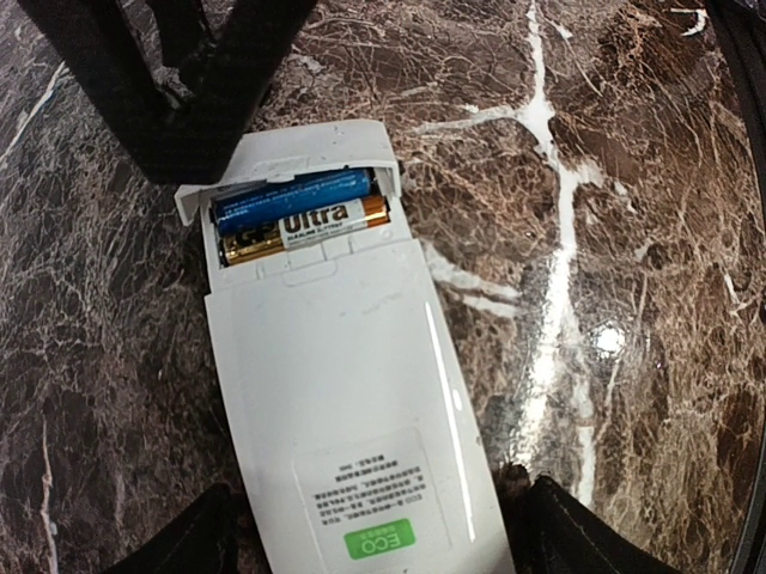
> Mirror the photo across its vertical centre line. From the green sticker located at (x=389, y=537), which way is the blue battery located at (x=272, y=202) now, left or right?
right
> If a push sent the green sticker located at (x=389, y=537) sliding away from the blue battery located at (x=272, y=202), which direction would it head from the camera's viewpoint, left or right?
right
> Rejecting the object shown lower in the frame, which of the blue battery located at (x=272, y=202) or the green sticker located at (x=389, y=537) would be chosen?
the blue battery
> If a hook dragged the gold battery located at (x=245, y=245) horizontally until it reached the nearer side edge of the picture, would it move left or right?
left
